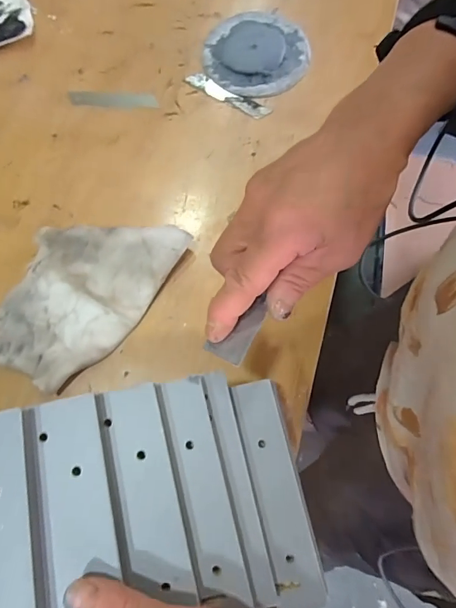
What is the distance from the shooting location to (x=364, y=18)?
1.589ft

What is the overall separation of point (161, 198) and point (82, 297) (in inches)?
4.88

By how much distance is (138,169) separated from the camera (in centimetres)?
41.7

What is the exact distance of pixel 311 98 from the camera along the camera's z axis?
1.456 ft

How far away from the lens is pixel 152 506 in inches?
8.94

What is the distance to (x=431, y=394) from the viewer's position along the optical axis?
228 mm

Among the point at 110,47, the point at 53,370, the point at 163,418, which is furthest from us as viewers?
the point at 110,47

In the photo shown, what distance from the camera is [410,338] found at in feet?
0.850

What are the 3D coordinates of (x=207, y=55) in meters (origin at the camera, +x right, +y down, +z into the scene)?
(-0.027, -0.277, 0.456)

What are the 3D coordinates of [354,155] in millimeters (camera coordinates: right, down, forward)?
(62, -76, 219)

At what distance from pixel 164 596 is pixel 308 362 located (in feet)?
0.695

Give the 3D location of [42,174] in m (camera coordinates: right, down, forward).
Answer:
(-0.194, -0.134, 0.410)

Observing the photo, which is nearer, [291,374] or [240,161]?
[291,374]

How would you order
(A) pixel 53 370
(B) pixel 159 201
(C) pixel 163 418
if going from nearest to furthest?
(C) pixel 163 418 < (A) pixel 53 370 < (B) pixel 159 201

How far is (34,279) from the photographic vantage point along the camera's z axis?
374mm

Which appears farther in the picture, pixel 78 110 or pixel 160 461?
pixel 78 110

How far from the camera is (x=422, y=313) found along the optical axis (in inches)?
9.53

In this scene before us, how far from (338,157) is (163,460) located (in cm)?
18.6

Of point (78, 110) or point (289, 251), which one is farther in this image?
point (78, 110)

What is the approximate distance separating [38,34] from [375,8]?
39.2cm

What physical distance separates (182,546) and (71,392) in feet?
0.596

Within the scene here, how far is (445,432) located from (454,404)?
0.047 ft

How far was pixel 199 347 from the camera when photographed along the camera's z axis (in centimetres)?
37.3
